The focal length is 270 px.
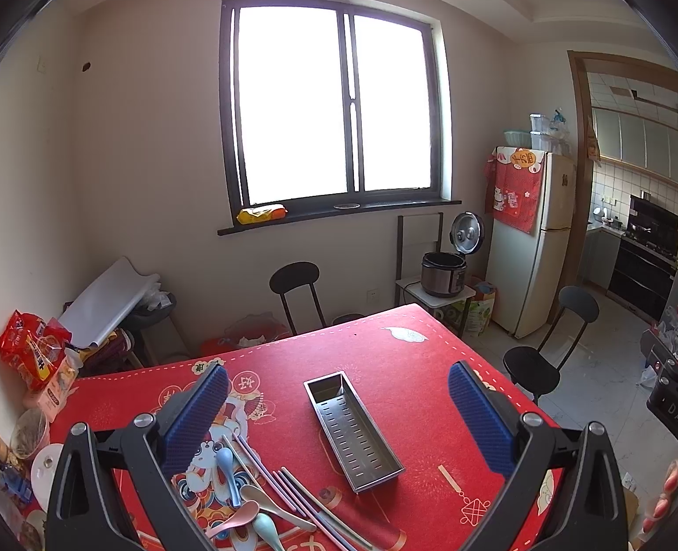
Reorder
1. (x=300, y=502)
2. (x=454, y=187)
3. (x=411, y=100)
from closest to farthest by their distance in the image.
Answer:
(x=300, y=502), (x=411, y=100), (x=454, y=187)

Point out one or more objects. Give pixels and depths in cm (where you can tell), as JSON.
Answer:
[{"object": "white lid", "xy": [46, 468]}, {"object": "fridge", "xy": [531, 240], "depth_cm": 145.9}, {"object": "red tablecloth", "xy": [426, 389], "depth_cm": 57.2}, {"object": "perforated steel utensil tray", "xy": [353, 433], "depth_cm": 48.0}, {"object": "glass jar", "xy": [28, 433]}, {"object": "rice cooker", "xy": [445, 275], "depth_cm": 144.4}]

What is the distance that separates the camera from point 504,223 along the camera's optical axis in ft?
5.458

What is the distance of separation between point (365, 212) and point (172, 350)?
135.5 cm

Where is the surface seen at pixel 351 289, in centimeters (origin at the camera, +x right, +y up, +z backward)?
(7.5, -8.4, -168.3)

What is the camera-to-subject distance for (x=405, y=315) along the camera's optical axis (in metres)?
0.862

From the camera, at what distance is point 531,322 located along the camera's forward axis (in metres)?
1.681

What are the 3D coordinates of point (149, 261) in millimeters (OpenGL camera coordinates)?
(-985, 85, -1158)

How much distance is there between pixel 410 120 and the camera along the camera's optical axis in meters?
1.564

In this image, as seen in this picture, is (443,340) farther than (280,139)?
No

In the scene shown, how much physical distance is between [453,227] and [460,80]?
1113mm

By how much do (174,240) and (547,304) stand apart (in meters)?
2.593

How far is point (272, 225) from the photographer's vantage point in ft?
4.437

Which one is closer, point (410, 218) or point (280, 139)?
point (280, 139)

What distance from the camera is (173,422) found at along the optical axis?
0.068 metres

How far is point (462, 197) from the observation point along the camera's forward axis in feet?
5.832

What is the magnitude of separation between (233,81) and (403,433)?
1.602m

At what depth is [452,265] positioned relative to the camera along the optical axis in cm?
154.1
